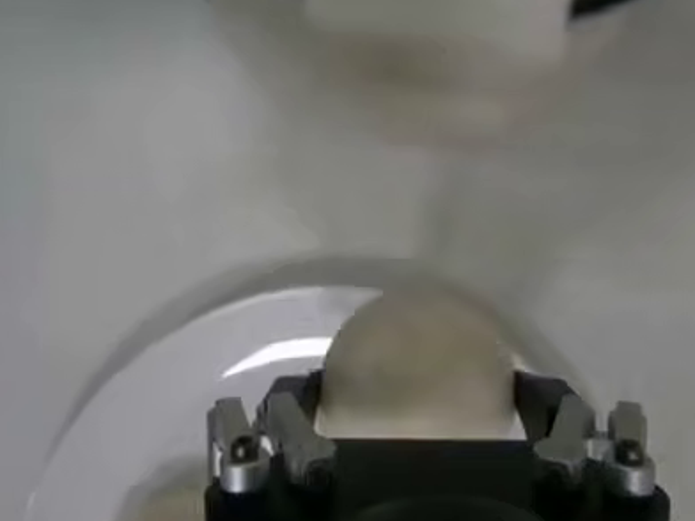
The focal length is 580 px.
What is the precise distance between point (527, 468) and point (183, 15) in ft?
1.17

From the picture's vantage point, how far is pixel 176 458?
329 millimetres

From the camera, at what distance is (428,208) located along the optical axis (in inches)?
14.31

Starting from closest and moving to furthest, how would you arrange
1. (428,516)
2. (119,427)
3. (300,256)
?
(428,516)
(119,427)
(300,256)

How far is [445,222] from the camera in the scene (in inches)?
14.25

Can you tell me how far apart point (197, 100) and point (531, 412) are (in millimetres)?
283

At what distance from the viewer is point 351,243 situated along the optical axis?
14.16 inches

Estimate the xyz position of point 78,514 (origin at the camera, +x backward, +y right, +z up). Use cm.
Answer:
(-31.8, -14.1, -13.4)

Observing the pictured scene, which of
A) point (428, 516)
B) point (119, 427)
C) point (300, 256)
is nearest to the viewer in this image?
point (428, 516)

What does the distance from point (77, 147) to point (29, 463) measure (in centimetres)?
18.6

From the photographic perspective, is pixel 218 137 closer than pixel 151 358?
No

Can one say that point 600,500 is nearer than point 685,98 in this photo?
Yes

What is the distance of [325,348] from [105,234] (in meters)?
0.15

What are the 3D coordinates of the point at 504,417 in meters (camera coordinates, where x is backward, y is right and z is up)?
(-0.222, 0.061, -0.061)

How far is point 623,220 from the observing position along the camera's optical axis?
1.189 ft

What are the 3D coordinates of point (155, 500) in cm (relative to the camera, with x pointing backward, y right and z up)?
(-32.2, -10.3, -12.9)

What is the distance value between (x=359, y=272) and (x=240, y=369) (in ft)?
0.29

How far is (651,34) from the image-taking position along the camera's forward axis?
0.39 m

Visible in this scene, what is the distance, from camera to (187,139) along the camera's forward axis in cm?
37.1

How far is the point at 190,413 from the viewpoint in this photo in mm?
330

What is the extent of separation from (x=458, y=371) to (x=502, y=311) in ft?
0.45

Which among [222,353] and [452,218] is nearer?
[222,353]

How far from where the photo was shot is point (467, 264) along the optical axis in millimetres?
357
